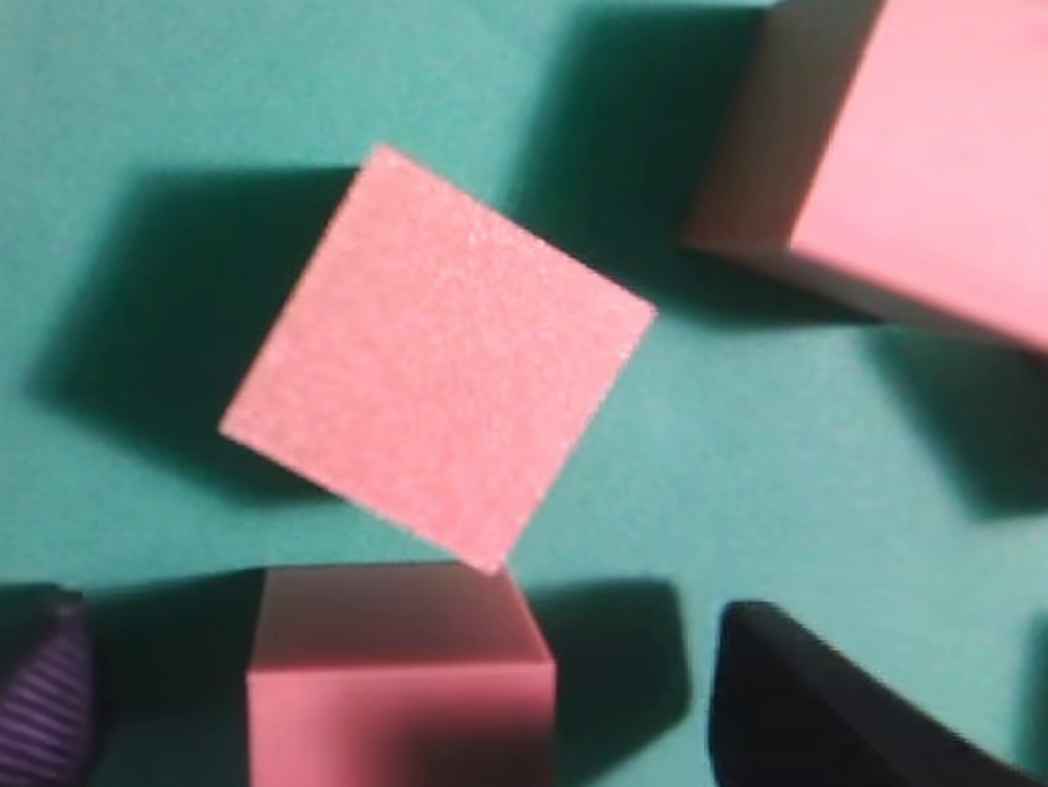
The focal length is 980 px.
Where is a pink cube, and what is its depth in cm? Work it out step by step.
Pixel: (401, 681)
Opposite edges: (250, 727), (552, 727)
Size in the image = 552 − 250 = 302 px
True size ≈ 3.0 cm
Depth = focal length × true size ÷ size in the image = 980 × 3.0 ÷ 302 = 9.7 cm
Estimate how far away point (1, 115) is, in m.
0.114
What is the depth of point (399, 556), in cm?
12.5
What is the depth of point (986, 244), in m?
0.094
